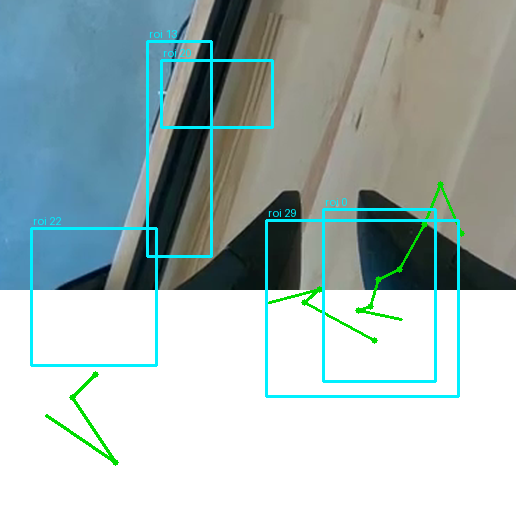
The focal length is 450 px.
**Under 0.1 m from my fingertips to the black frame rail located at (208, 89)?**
no

